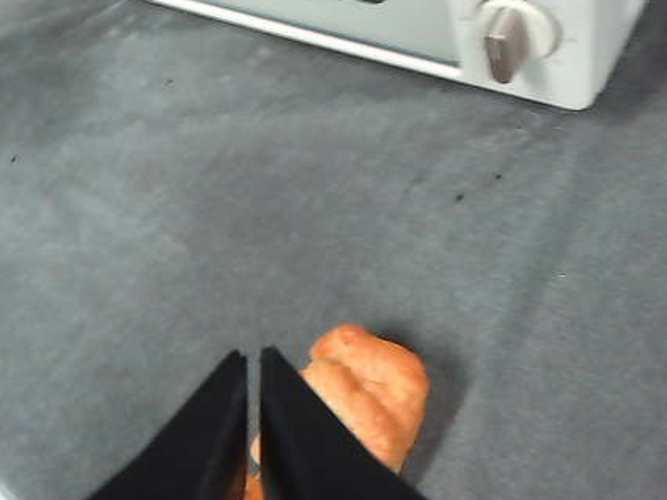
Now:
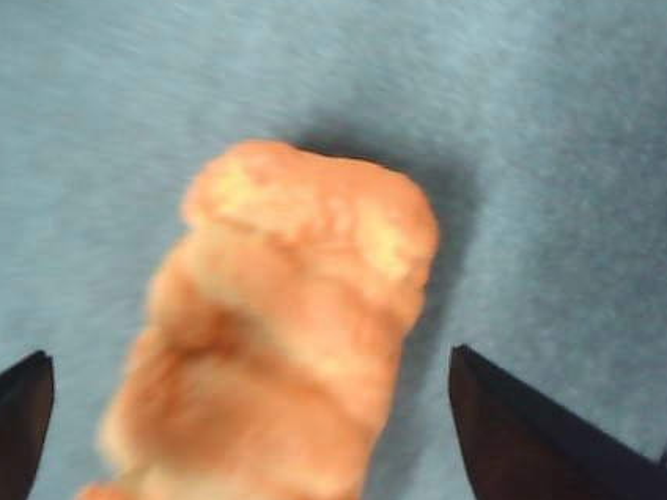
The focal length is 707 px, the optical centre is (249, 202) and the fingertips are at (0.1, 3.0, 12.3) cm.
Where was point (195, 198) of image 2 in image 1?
[316, 348]
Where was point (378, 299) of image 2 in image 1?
[388, 407]
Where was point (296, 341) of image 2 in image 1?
[346, 416]
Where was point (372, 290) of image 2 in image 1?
[386, 402]
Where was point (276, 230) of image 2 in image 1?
[349, 366]
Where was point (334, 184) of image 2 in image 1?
[379, 351]
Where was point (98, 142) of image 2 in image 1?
[275, 314]
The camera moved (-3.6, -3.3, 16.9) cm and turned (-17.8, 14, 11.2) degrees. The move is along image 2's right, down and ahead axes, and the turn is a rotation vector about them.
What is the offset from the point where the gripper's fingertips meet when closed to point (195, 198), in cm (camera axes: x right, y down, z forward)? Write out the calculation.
In image 1: (316, 348)
Lens distortion: small
Corrected for the turn = (316, 348) rotated by (17.8, -14, -11.2) degrees = (148, 128)
Shift in y = 128 − 198 = -70 px
Pixels from centre = 128 − 202 = -74 px
Depth = (focal length × move down − pixels from centre × move ahead) / shift = (707 × (-3.3) − (-74) × 16.9) / (-70) = (-2333.1 − (-1250.6)) / (-70) = -1082.5 / (-70) = 15.5 cm
Right of the camera = (x − centre x) × depth / focal length = (195 − 249) × 15.5 / 707 = -1.2 cm
Down from the camera = (y − centre y) × depth / focal length = (198 − 202) × 15.5 / 707 = -0.1 cm
Offset = (right, down, depth) − fingertips = (-1.2, -0.1, 15.5) − (0.1, 3.0, 12.3) = (-1.3, -3.1, 3.2) cm
Between the fingers? no
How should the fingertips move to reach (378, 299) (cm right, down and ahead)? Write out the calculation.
In image 1: (388, 407)
Lens distortion: small
Corrected for the turn = (388, 407) rotated by (17.8, -14, -11.2) degrees = (225, 168)
Shift in x = 225 − 378 = -153 px
Pixels from centre = 225 − 249 = -24 px
Depth = (focal length × move right − pixels from centre × move ahead) / shift = (707 × (-3.6) − (-24) × 16.9) / (-153) = (-2545.2 − (-405.6)) / (-153) = -2139.6 / (-153) = 14.0 cm
Right of the camera = (x − centre x) × depth / focal length = (378 − 249) × 14.0 / 707 = 2.6 cm
Down from the camera = (y − centre y) × depth / focal length = (299 − 202) × 14.0 / 707 = 1.9 cm
Offset = (right, down, depth) − fingertips = (2.6, 1.9, 14.0) − (0.1, 3.0, 12.3) = (2.5, -1.1, 1.7) cm
Between the fingers? no
